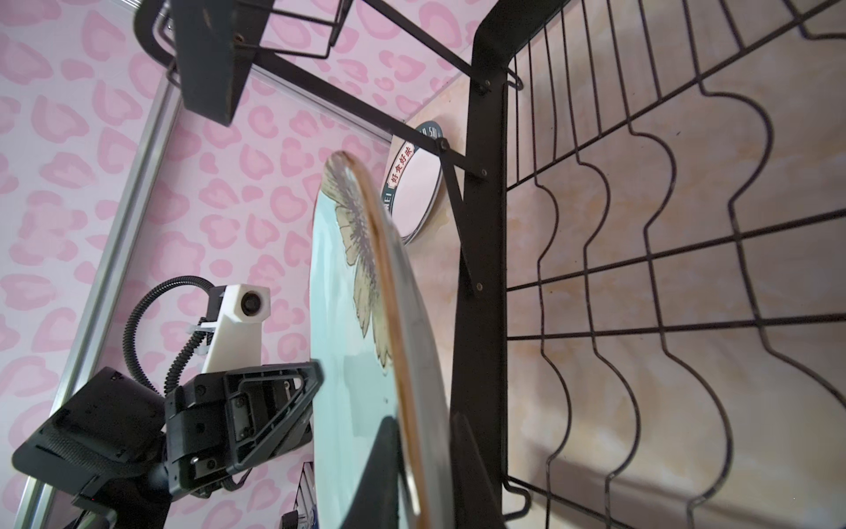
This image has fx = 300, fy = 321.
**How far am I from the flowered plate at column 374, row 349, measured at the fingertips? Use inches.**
2.4 inches

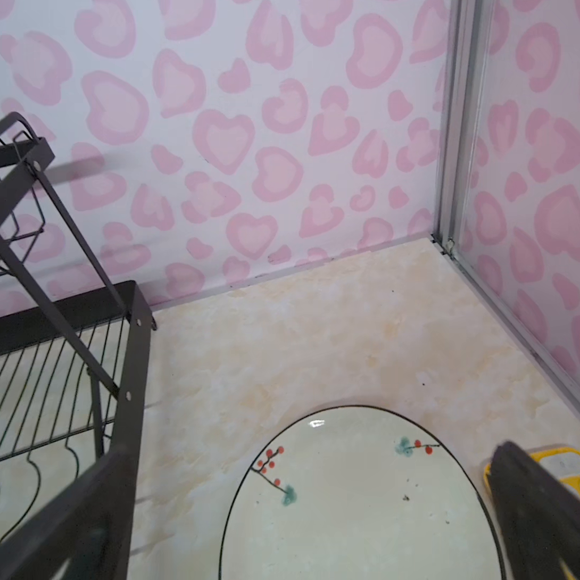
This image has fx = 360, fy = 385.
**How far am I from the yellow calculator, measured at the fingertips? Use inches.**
11.7 inches

